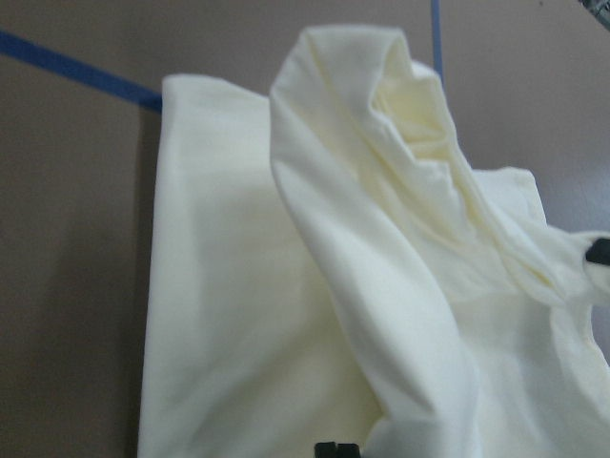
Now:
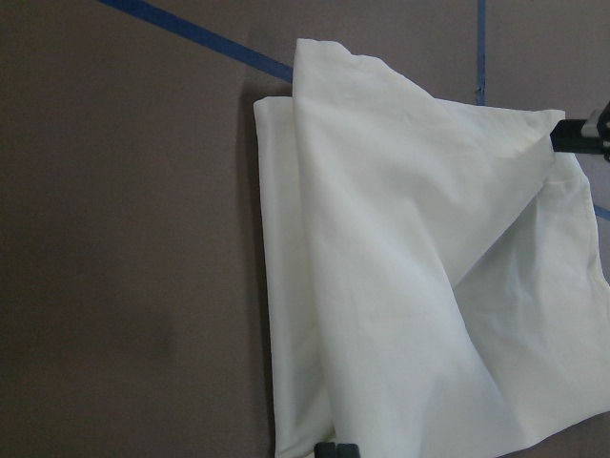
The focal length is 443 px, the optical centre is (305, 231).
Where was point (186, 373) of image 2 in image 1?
out of view
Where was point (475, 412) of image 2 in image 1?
out of view
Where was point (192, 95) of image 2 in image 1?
[41, 139]
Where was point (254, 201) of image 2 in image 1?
[133, 285]
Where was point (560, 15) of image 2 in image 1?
[516, 62]
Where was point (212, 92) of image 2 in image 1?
[74, 134]
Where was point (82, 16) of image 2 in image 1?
out of view
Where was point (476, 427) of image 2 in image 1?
out of view
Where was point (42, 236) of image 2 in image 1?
out of view
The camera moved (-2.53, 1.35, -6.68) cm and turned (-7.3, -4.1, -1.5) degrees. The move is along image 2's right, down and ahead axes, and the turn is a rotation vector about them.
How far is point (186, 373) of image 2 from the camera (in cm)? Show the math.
In image 1: out of view, so can't triangulate
Depth by eye ≈ 21.1 cm
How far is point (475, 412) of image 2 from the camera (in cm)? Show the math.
In image 1: out of view, so can't triangulate
Depth by eye ≈ 27.8 cm
